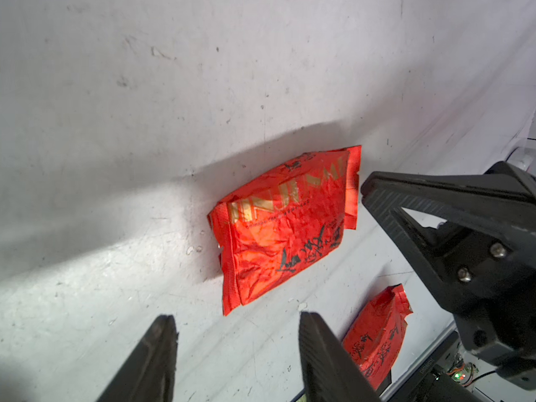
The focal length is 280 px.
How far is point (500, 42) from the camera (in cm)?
28.2
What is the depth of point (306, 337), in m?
0.085
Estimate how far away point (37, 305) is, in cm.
10.3
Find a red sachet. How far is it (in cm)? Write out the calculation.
Pixel: (374, 338)
Edges: (356, 318), (401, 345)
Apparent span = √((401 − 356)² + (345 − 318)²) = 52 px
Actual span ≈ 4.5 cm
Distance from the camera = focal length × actual span / apparent span = 280 × 4.5 / 52 = 24.2 cm
